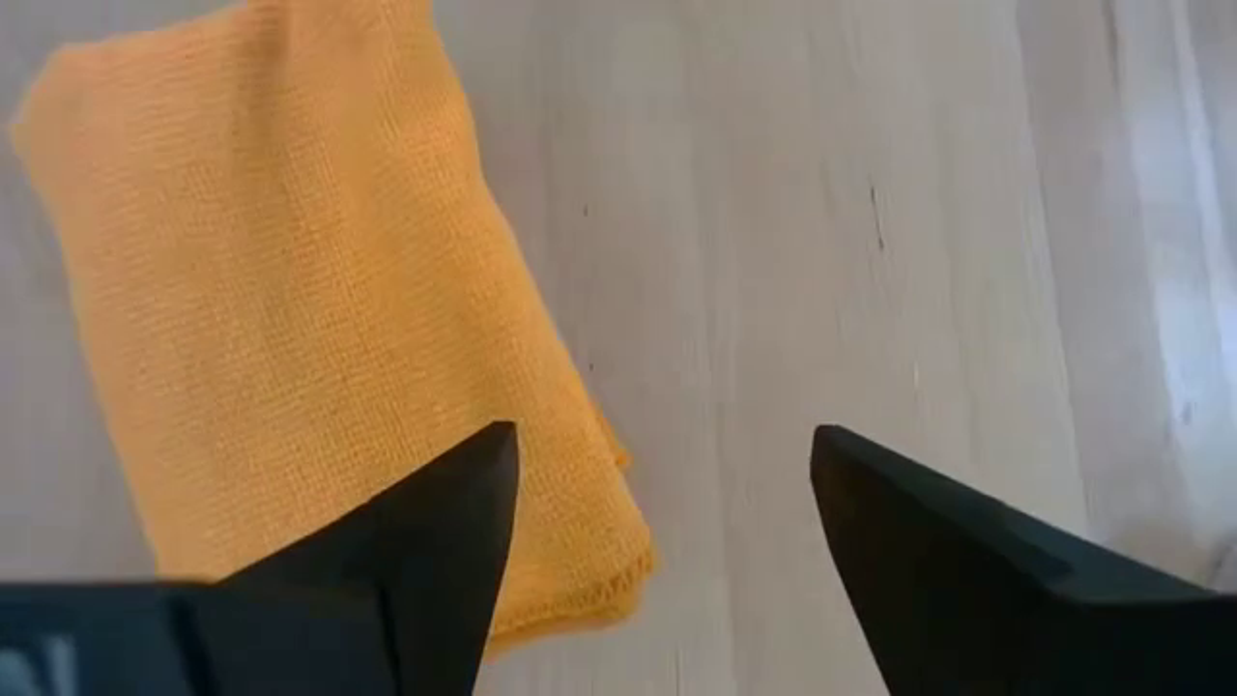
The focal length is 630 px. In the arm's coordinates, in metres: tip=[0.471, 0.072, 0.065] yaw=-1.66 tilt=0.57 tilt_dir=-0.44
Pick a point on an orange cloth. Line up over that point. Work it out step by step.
Orange cloth: pixel (316, 325)
Spot straight below the gripper: (601, 456)
Gap right in the picture ≈ -0.071 m
Gap up in the picture ≈ 0.029 m
Picture right, in the arm's axes = (cos(yaw), sin(yaw)) = (cos(-1.66), sin(-1.66)) = (-0.089, -0.996)
Picture up, in the arm's axes = (-sin(yaw), cos(yaw)) = (0.996, -0.089)
Move = gap right × picture right + gap up × picture up = -0.071 × (-0.089, -0.996) + 0.029 × (0.996, -0.089) = (0.035, 0.068) m
New position = tip + move = (0.471, 0.072) + (0.035, 0.068) = (0.506, 0.140) m
Distance to move = √(0.035² + 0.068²) = 0.076 m
Lined up before the move (within 0.02 m)? 0.076 ≥ 0.02, so no
